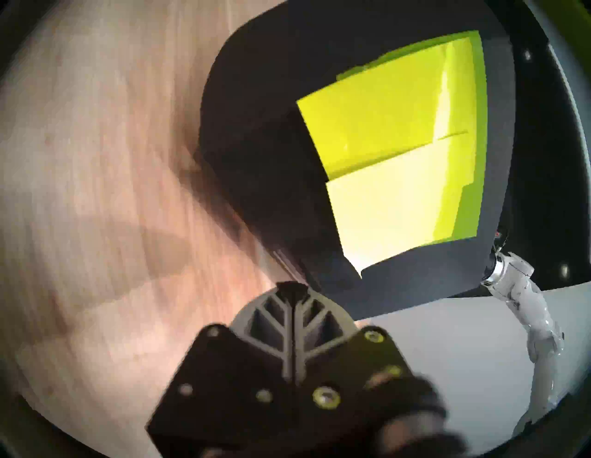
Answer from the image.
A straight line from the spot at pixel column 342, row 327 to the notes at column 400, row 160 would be 7.6 cm long.
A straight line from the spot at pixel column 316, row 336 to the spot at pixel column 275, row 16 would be 14.1 cm long.
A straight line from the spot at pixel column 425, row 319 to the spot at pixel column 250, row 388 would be 151.7 cm long.
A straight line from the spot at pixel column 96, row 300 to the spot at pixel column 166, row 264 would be 3.8 cm long.
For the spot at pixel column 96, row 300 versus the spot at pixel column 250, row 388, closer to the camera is the spot at pixel column 250, row 388.
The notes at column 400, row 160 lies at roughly 9.8 cm from the camera.
